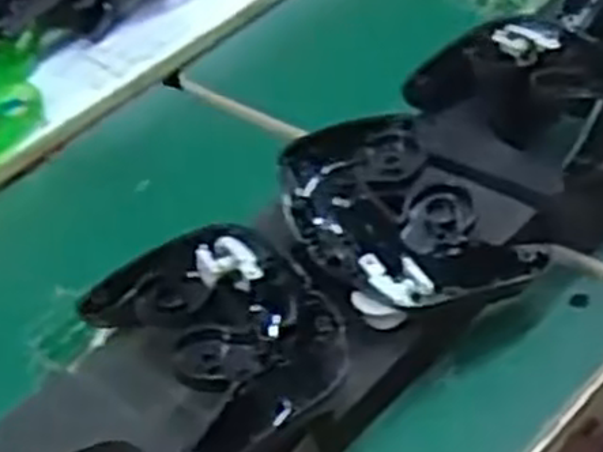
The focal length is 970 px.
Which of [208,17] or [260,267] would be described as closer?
[260,267]

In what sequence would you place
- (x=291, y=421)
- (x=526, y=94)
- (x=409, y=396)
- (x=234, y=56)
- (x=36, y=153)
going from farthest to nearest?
(x=234, y=56) > (x=36, y=153) > (x=526, y=94) > (x=409, y=396) > (x=291, y=421)

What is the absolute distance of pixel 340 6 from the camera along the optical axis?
0.753m

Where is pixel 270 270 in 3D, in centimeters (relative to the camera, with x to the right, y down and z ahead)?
(-1.6, 2.2, 48.4)

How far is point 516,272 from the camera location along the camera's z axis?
475mm

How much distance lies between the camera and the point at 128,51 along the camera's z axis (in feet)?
2.530

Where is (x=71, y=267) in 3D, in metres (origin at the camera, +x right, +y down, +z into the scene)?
(-0.139, 0.025, 0.583)

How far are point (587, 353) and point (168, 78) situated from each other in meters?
0.396

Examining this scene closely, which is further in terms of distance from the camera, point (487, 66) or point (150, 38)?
point (150, 38)

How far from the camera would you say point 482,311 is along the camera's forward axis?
1.636 feet

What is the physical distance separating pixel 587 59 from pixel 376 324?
8.33 inches

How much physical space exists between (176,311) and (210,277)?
45 millimetres

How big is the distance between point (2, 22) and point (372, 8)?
28.5 cm

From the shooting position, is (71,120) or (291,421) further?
(71,120)

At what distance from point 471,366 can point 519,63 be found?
7.04 inches

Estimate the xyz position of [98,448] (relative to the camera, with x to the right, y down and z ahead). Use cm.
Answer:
(-9.3, 10.2, 44.2)

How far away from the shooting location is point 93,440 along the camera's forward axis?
0.444m

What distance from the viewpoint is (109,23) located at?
0.789 metres

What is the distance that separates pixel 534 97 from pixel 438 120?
0.055 m

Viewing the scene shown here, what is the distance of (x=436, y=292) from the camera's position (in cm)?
47.2

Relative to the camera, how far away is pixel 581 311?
49.8 cm

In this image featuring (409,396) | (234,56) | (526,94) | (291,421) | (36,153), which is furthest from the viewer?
(234,56)

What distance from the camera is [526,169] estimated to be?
0.534m
